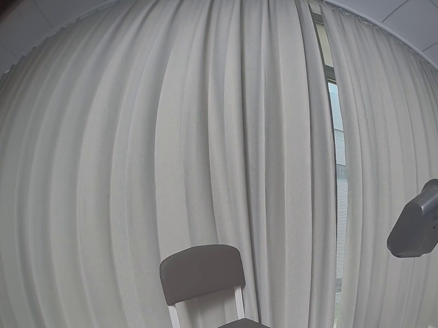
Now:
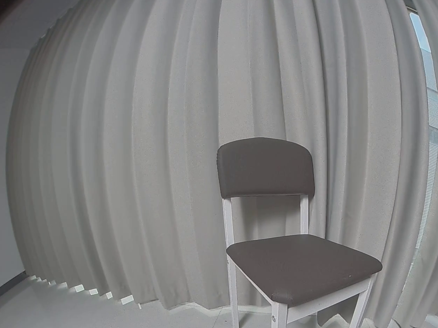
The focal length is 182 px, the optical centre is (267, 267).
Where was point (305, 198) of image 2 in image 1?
[238, 288]
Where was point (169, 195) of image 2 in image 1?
[117, 292]
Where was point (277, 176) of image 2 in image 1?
[212, 278]
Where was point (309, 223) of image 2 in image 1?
[244, 307]
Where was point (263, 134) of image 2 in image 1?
[198, 237]
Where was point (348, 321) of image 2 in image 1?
out of view
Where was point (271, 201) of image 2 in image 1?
[209, 293]
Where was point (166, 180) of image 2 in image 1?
[113, 278]
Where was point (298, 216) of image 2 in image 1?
[234, 303]
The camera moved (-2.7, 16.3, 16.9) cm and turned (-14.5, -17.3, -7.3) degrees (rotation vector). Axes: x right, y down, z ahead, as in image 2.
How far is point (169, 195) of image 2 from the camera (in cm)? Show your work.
In image 1: (117, 292)
Lens distortion: too large to triangulate
Depth by eye ≈ 73.2 cm
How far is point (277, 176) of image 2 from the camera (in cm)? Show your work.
In image 1: (212, 278)
Lens distortion: too large to triangulate
Depth by eye ≈ 61.1 cm
